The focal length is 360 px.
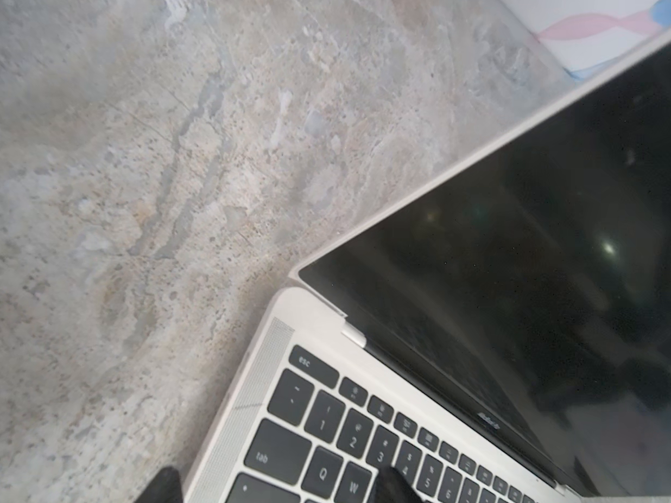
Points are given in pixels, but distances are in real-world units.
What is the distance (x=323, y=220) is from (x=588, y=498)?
322 millimetres

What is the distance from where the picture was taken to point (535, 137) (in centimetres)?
9.6

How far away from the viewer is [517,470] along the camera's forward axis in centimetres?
23.3

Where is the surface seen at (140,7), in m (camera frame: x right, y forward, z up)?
(-0.067, 0.120, 0.078)

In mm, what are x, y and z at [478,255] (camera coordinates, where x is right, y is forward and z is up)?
(43, 123, -2)

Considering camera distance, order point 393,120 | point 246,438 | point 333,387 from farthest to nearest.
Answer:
point 393,120
point 333,387
point 246,438

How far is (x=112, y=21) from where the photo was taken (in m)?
0.114

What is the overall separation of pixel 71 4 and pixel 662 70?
153mm

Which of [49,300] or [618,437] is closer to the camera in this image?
[49,300]

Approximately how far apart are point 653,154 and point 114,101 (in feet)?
0.482

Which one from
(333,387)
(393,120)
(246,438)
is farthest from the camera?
(393,120)

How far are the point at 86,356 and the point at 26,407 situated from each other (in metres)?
0.019

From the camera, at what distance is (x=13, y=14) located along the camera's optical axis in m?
0.097

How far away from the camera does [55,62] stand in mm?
103

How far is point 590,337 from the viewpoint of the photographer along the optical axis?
0.491 feet

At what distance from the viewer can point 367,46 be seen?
7.28 inches

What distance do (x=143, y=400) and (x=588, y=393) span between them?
0.188 meters

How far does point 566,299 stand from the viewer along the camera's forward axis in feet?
0.445

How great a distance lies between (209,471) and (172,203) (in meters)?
0.086

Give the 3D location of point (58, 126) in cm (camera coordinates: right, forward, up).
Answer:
(-8.4, 10.1, 3.6)

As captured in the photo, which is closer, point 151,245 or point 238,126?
point 151,245

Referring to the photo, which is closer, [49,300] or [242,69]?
[49,300]

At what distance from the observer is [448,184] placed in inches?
4.16
